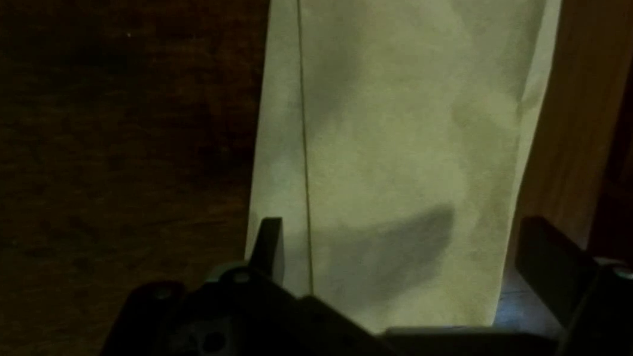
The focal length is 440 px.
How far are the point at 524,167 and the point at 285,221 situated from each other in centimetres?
11.5

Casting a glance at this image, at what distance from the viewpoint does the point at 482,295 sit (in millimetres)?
234

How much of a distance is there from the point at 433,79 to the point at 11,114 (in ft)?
0.52

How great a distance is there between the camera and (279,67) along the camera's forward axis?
16.7 centimetres

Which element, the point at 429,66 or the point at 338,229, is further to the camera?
the point at 338,229

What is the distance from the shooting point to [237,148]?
175mm

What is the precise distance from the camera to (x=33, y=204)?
169mm

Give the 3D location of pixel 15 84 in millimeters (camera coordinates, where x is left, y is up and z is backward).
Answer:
(103, 32, -152)

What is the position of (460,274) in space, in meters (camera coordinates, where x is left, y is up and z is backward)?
(-0.074, -0.050, -0.226)

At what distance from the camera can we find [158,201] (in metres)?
0.18

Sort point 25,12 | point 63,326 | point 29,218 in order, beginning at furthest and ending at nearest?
point 63,326
point 29,218
point 25,12

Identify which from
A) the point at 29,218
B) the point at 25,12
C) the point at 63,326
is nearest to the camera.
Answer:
the point at 25,12

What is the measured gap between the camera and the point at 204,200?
181 mm

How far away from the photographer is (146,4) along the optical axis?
150mm

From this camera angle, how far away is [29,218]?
0.17 m

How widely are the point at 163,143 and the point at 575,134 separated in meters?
0.18

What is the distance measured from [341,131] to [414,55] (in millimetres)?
42

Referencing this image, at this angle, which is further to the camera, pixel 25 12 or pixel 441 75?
pixel 441 75

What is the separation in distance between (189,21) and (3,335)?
154 millimetres

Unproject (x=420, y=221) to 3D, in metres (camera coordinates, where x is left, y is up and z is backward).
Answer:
(-0.050, -0.020, -0.208)

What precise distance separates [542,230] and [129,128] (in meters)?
0.15

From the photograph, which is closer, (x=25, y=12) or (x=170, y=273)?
(x=25, y=12)

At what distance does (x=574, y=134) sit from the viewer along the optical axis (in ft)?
0.67
